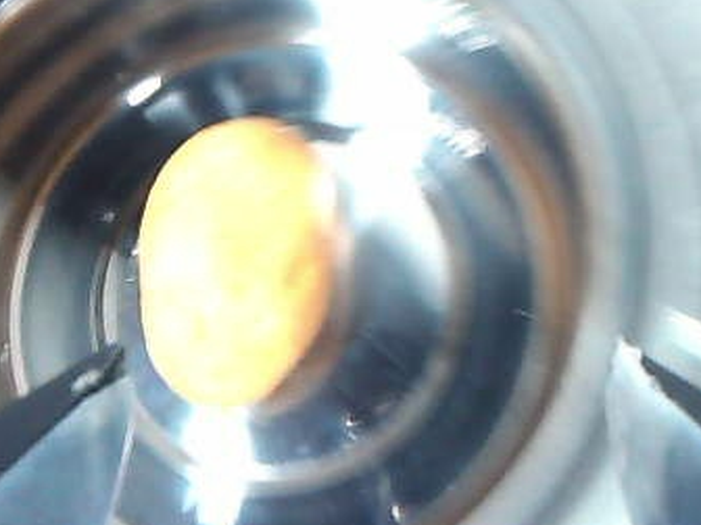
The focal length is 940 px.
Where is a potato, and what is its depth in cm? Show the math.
Pixel: (240, 259)
Edges: (228, 121), (249, 406)
Size in pixels = √((249 − 228)² + (406 − 121)²) = 286 px
Real size ≈ 8.6 cm
Depth = focal length × real size ÷ size in pixels = 940 × 8.6 ÷ 286 = 28.3 cm
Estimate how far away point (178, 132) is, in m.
0.333
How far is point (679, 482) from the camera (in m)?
0.106
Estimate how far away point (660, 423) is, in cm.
10.6
